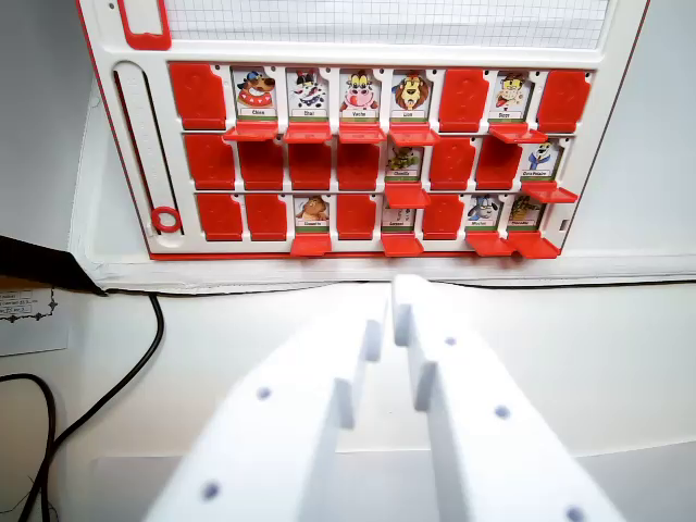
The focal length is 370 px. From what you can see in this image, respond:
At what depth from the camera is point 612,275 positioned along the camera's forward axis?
0.31 m

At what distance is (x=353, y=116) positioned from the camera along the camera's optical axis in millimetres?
242

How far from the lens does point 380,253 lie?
0.950 feet

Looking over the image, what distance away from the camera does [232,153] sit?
0.24m

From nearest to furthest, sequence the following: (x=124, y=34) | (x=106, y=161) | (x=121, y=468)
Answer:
(x=124, y=34), (x=121, y=468), (x=106, y=161)

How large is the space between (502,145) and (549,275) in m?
0.12

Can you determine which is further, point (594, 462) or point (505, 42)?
point (594, 462)

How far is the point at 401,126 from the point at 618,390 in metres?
0.26

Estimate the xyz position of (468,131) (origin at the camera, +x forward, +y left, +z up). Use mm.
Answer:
(244, -77, 75)

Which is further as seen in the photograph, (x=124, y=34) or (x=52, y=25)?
(x=52, y=25)

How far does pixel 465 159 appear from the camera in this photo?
0.837 feet

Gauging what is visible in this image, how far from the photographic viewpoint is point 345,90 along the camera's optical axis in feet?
0.77

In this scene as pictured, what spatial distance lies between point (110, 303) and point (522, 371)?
320mm

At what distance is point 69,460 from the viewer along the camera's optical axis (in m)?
0.26

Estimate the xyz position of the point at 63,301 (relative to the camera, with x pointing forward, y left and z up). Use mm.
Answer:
(286, 216, -42)

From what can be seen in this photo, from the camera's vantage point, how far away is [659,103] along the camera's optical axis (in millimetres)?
347

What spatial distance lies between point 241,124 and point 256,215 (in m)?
0.06
